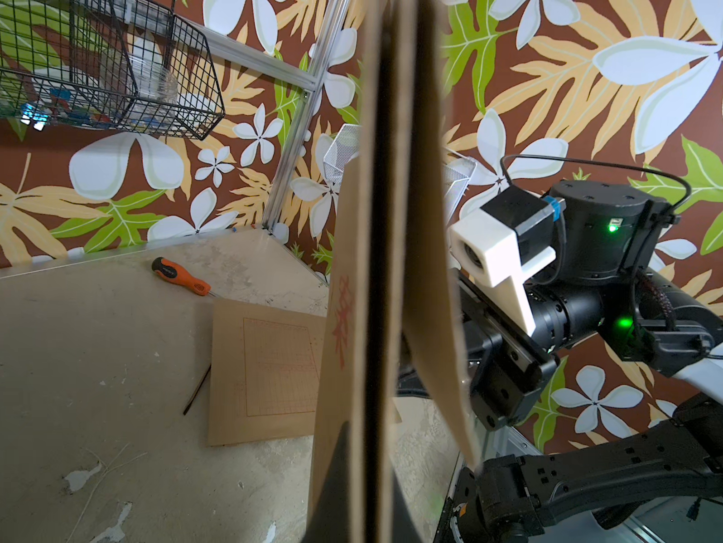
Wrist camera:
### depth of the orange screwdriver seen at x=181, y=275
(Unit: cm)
57.8 centimeters

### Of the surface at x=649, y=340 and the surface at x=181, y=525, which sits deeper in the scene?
the surface at x=181, y=525

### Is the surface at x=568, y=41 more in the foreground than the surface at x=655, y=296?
no

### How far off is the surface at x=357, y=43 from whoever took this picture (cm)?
69.1 centimeters

